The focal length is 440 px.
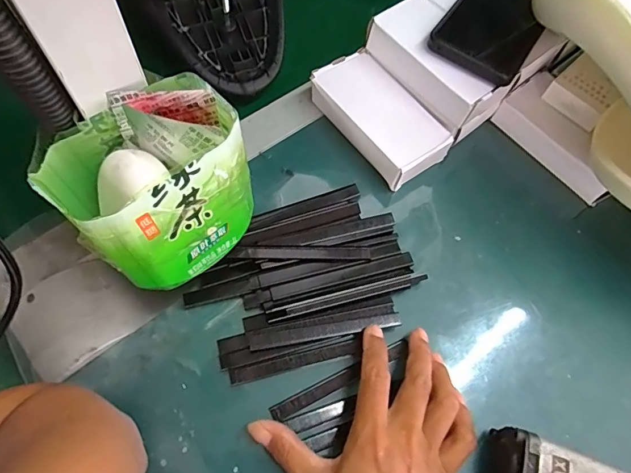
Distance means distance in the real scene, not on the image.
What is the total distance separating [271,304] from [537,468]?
19.5 cm

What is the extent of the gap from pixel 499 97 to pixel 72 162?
342 millimetres

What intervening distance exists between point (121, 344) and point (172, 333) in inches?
1.40

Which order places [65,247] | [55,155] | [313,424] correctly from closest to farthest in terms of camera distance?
[55,155], [313,424], [65,247]

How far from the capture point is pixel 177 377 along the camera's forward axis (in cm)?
30.9

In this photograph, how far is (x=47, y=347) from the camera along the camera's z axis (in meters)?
0.310

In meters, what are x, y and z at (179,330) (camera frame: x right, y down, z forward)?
(-0.100, 0.069, 0.323)

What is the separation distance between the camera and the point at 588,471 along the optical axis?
261mm

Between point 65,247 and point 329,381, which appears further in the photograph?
point 65,247

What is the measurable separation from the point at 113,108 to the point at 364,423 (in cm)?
23.5

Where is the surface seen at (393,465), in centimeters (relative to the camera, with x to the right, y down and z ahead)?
(4.4, 13.1, 25.1)

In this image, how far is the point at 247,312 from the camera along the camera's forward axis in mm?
327

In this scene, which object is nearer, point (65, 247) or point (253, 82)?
point (65, 247)

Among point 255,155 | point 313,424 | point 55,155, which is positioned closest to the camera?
point 55,155

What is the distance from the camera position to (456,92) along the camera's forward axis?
0.359 metres

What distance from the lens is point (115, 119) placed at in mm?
259

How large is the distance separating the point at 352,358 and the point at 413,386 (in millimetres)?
51

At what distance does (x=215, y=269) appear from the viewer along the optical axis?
33.6cm

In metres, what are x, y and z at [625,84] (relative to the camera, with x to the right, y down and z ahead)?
(0.199, -0.098, 0.283)

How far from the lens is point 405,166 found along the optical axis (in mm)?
363

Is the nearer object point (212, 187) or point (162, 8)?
point (212, 187)

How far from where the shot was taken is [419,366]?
29.1 centimetres

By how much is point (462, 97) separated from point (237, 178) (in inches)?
8.19
